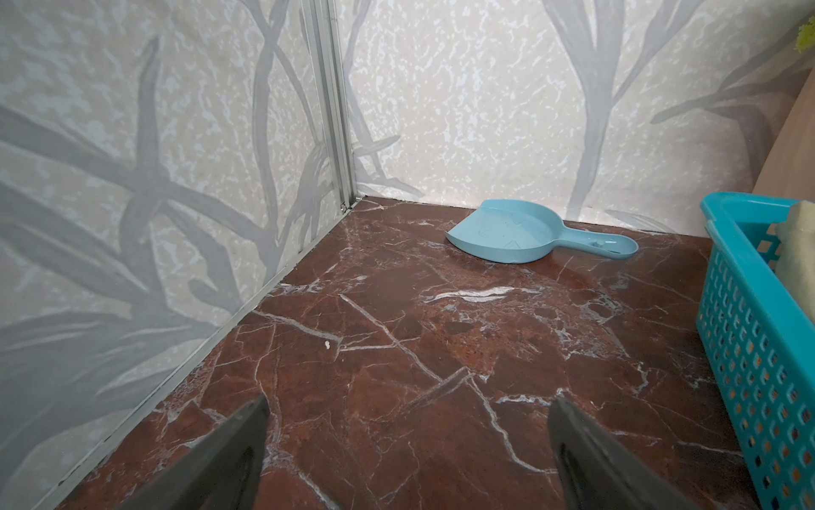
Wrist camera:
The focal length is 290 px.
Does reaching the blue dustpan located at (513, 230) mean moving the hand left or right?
right
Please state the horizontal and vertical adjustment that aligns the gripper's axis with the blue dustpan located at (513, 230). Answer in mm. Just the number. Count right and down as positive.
[147, 62]
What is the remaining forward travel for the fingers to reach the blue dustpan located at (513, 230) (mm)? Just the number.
297
